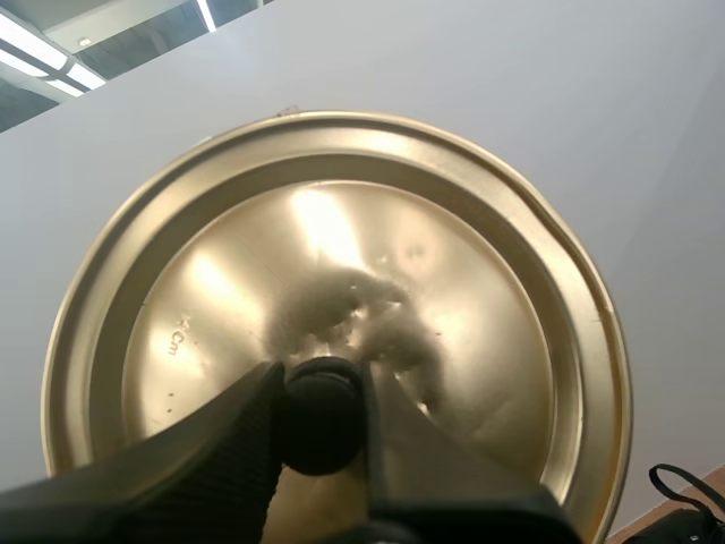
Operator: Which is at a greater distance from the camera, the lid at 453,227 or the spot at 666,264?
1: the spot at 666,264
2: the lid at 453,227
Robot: 1
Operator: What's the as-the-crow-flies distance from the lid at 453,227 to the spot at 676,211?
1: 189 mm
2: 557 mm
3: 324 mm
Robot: 2
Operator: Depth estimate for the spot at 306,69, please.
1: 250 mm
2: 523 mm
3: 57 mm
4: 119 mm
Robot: 2
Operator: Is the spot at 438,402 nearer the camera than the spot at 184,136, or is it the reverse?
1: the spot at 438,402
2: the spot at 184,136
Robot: 1
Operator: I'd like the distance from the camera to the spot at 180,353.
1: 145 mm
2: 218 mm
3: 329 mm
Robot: 1
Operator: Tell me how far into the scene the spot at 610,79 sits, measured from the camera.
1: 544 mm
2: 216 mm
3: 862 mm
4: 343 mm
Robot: 1
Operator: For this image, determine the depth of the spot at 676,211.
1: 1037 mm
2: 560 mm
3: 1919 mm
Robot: 2
